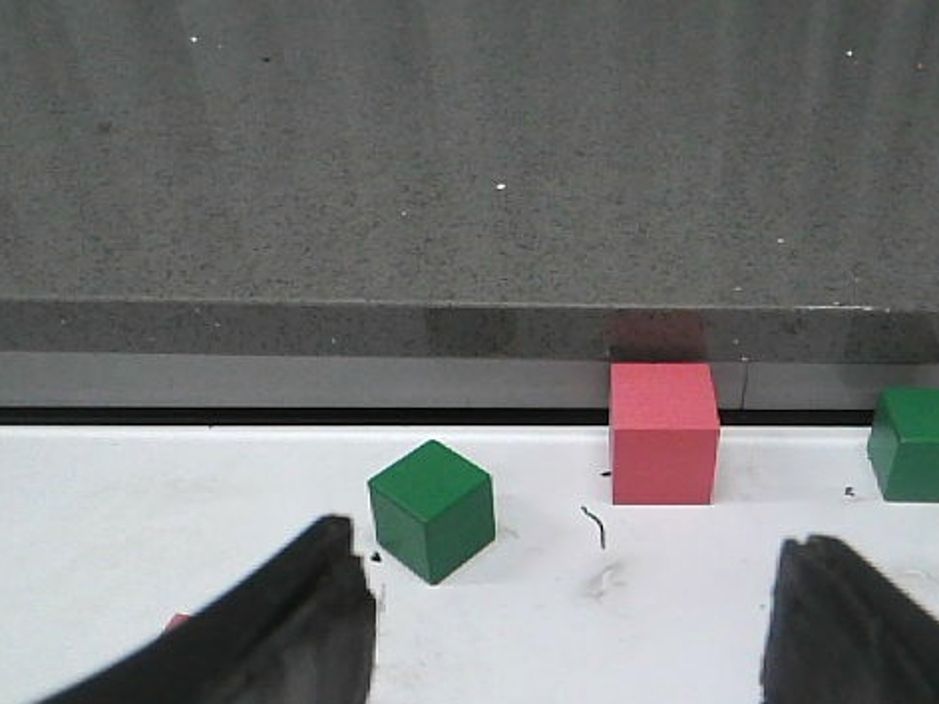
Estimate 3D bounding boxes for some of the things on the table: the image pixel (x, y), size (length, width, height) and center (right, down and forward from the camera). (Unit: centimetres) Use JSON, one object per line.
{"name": "green cube", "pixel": [432, 510], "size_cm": [5.0, 5.0, 4.9], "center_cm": [-1.9, 9.1, 53.4]}
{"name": "red block", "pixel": [665, 426], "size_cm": [5.8, 5.3, 6.1], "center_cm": [11.2, 5.2, 56.2]}

